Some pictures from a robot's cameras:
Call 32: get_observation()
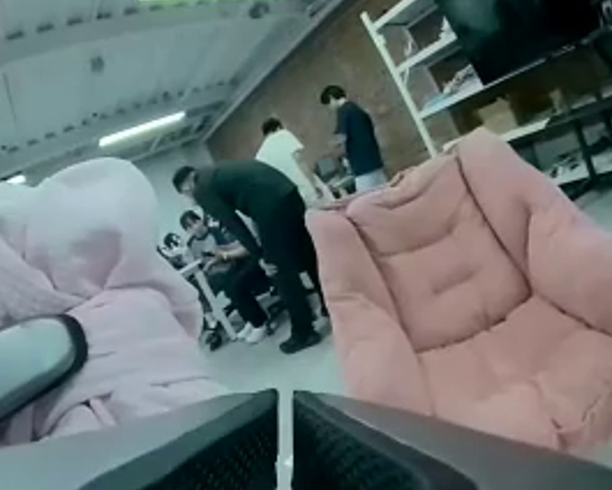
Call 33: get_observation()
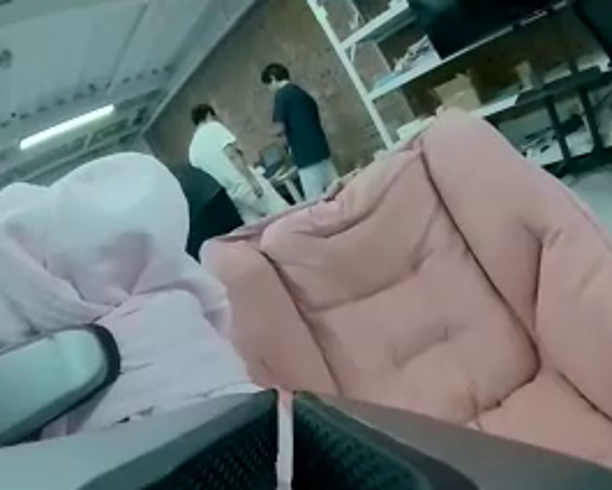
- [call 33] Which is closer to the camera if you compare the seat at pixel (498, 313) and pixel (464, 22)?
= seat at pixel (498, 313)
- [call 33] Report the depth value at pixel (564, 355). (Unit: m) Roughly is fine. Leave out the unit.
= 0.5
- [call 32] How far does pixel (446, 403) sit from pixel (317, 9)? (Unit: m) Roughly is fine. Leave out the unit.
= 4.1
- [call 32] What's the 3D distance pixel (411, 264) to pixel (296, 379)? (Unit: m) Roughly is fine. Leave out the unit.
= 1.2
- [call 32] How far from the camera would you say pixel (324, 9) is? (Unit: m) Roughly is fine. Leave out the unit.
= 3.5
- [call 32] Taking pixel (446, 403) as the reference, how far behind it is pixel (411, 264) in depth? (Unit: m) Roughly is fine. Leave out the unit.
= 0.3
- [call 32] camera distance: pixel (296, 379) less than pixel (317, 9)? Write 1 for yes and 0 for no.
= 1
